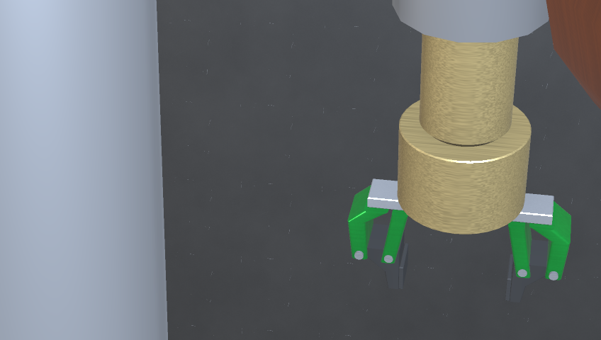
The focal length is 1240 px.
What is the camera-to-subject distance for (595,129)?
2.878 ft

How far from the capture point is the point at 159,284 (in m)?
0.33

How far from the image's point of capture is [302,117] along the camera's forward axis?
2.952 feet

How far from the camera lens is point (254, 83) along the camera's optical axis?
0.90 metres

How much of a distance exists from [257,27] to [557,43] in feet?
1.97

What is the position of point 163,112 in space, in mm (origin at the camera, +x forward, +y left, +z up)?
(911, 101, 42)

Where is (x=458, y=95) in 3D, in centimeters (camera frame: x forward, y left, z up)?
(54.8, -7.0, 3.3)

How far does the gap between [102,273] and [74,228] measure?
0.049 ft

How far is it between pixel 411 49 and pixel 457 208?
31.9 cm

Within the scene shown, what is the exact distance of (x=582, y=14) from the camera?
10.09 inches

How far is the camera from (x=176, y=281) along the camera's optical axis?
3.134ft

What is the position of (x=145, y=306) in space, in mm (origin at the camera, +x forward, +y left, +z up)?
(325, 41, -36)

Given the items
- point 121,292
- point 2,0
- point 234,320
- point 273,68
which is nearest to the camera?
point 2,0

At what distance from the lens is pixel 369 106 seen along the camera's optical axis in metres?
0.89

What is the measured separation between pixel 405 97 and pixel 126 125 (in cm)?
59.5

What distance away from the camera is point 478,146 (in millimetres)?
566

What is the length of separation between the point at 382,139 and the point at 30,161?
62.0cm

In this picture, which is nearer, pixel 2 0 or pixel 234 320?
pixel 2 0

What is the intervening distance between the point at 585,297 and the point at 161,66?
357mm

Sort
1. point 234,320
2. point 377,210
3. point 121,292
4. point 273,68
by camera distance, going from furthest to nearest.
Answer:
point 234,320
point 273,68
point 377,210
point 121,292

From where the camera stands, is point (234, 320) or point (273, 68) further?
point (234, 320)

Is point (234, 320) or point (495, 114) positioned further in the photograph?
point (234, 320)

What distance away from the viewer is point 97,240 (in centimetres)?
30.5
